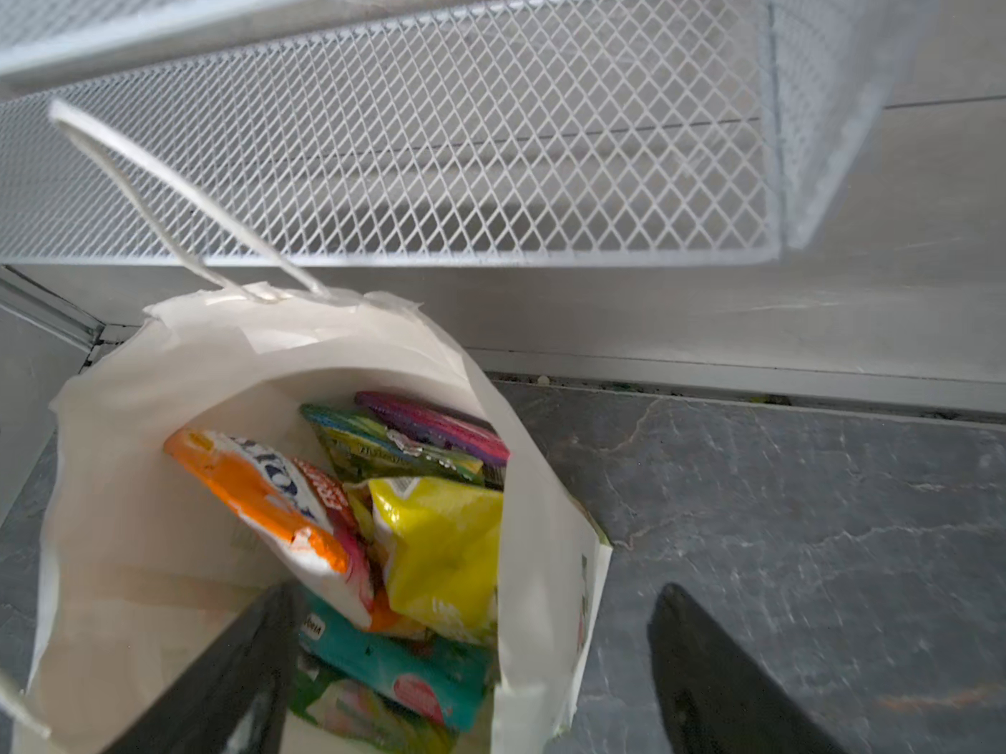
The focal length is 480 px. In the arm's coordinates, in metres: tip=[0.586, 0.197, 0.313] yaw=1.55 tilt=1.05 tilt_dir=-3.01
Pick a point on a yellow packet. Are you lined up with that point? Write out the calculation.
Yellow packet: at (441, 546)
Where the gripper would land, going straight down: (586, 642)
Offset right in the image ~ -0.053 m
Offset up in the image ~ 0.032 m
Image right, in the arm's axes = (cos(yaw), sin(yaw)) = (cos(1.55), sin(1.55)) = (0.021, 1.000)
Image up, in the arm's axes = (-sin(yaw), cos(yaw)) = (-1.000, 0.021)
Move = offset right * image right + offset up * image up = -0.053 * (0.021, 1.000) + 0.032 * (-1.000, 0.021) = (-0.033, -0.052) m
Goal = tip + move = (0.586, 0.197) + (-0.033, -0.052) = (0.553, 0.145) m
Length of the move = sqrt((-0.033)**2 + (-0.052)**2) = 0.062 m
Lined up (within 0.02 m)? 0.062 >= 0.02, so no
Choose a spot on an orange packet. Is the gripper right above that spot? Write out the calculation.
Orange packet: at (263, 493)
Where the gripper would land, going straight down: (586, 642)
Offset right in the image ~ -0.119 m
Offset up in the image ~ 0.047 m
Image right, in the arm's axes = (cos(yaw), sin(yaw)) = (cos(1.55), sin(1.55)) = (0.021, 1.000)
Image up, in the arm's axes = (-sin(yaw), cos(yaw)) = (-1.000, 0.021)
Move = offset right * image right + offset up * image up = -0.119 * (0.021, 1.000) + 0.047 * (-1.000, 0.021) = (-0.049, -0.118) m
Goal = tip + move = (0.586, 0.197) + (-0.049, -0.118) = (0.537, 0.079) m
Length of the move = sqrt((-0.049)**2 + (-0.118)**2) = 0.128 m
Lined up (within 0.02 m)? 0.128 >= 0.02, so no
